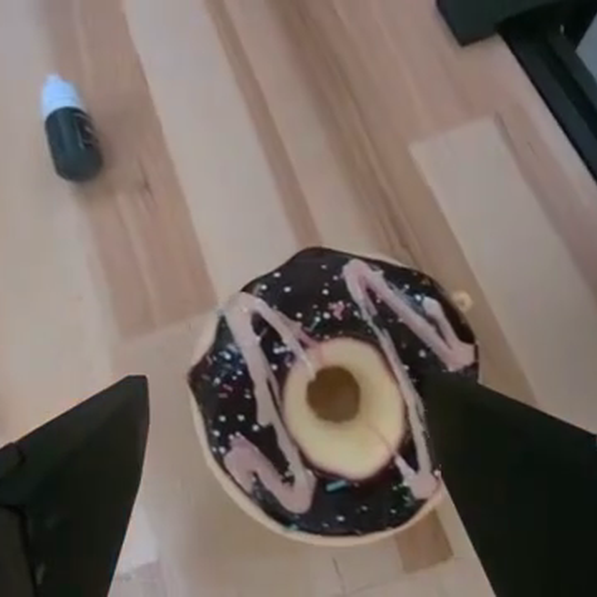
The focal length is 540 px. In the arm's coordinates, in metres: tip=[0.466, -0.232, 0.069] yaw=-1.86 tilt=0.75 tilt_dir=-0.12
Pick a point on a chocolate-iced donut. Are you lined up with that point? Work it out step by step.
Chocolate-iced donut: pixel (329, 398)
Going straight down, the gripper lands at: (305, 424)
Offset right in the picture ≈ 0.007 m
Offset up in the picture ≈ 0.006 m
Picture right, in the arm's axes = (cos(yaw), sin(yaw)) = (cos(-1.86), sin(-1.86)) = (-0.285, -0.958)
Picture up, in the arm's axes = (-sin(yaw), cos(yaw)) = (0.958, -0.285)
Move = offset right · picture right + offset up · picture up = 0.007 · (-0.285, -0.958) + 0.006 · (0.958, -0.285) = (0.004, -0.008) m
Goal = tip + move = (0.466, -0.232) + (0.004, -0.008) = (0.470, -0.240) m
Length of the move = √(0.004² + (-0.008)²) = 0.009 m
Lined up (within 0.02 m)? 0.009 < 0.02, so yes
